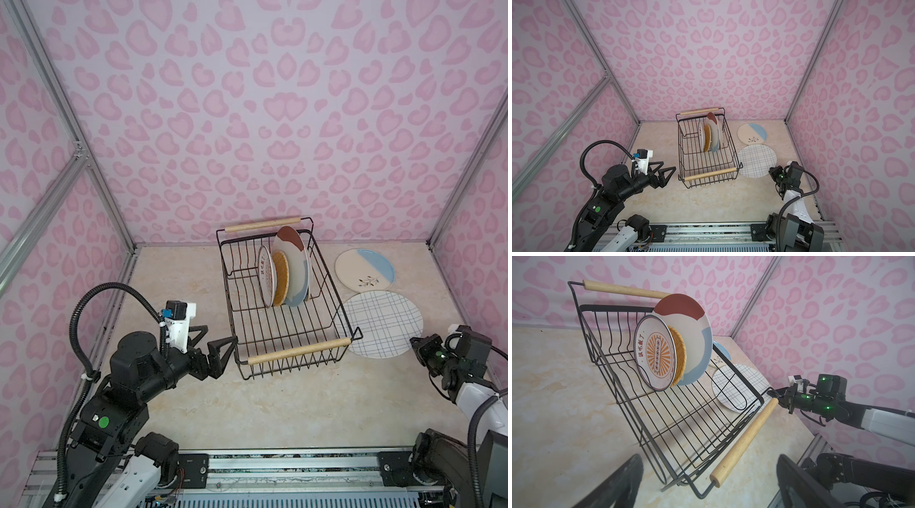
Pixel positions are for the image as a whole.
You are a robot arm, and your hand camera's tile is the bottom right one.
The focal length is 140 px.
distance from fingertips to the orange sunburst plate at 653,352: 39.2cm
